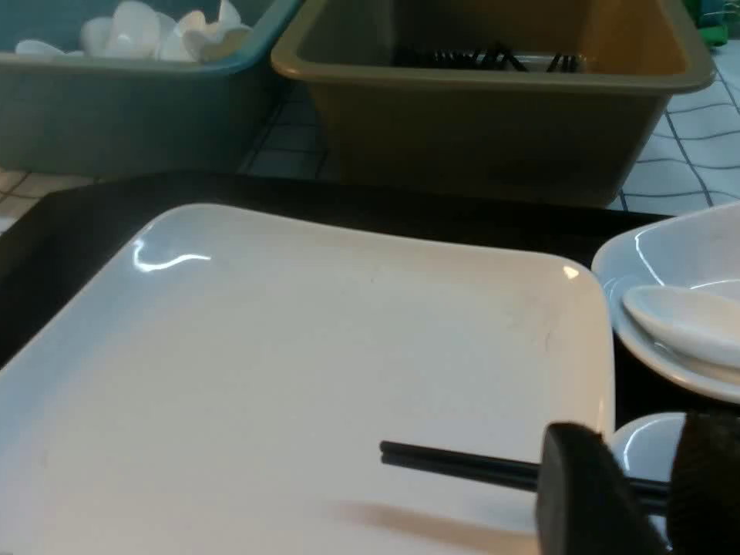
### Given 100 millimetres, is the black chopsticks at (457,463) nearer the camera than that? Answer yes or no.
No

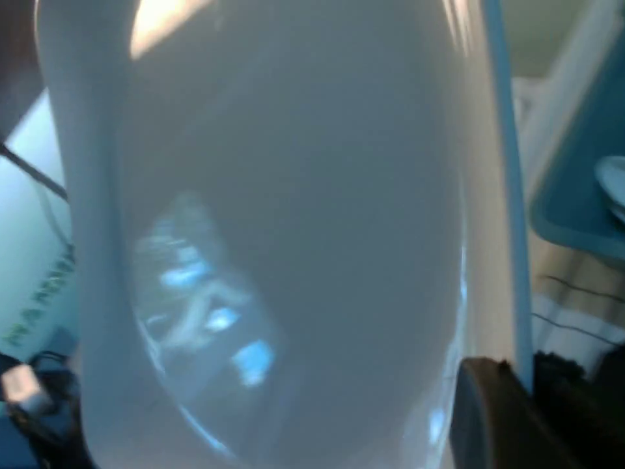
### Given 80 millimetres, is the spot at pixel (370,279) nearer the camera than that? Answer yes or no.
No

